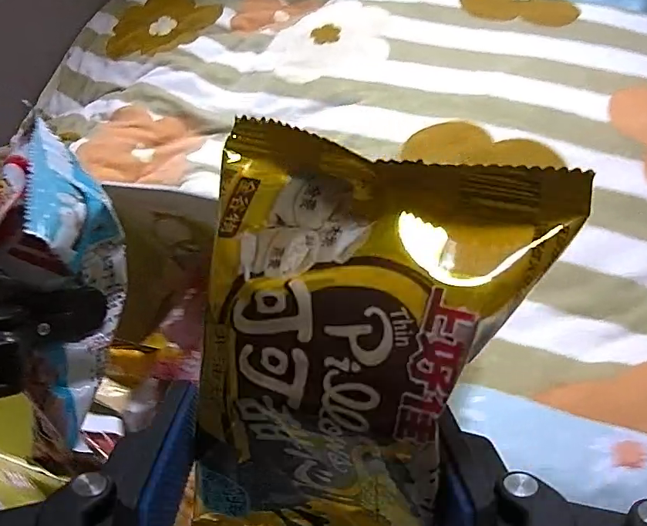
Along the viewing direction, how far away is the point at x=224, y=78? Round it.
roughly 0.95 m
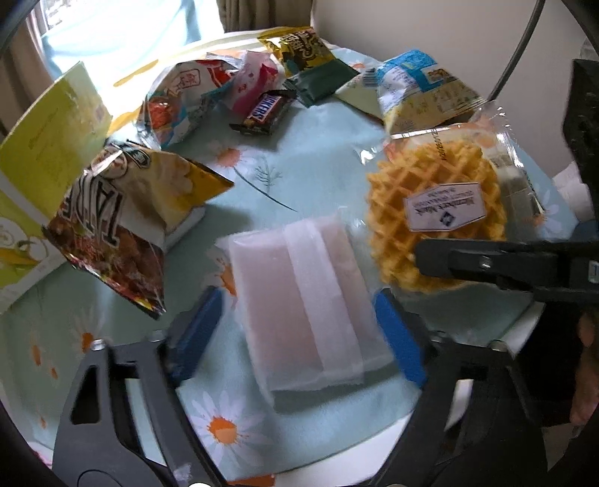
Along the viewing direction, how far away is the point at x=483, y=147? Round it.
roughly 0.12 m
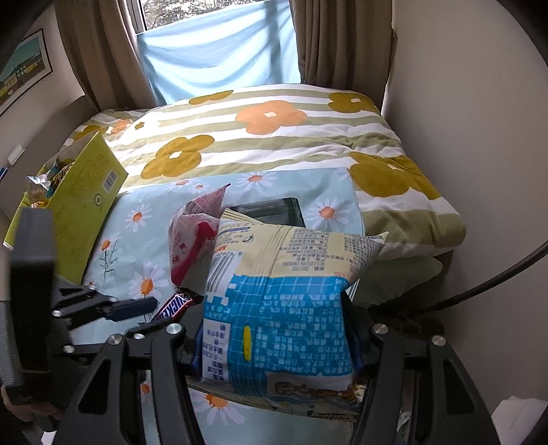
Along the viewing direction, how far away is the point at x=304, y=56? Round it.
roughly 0.89 m
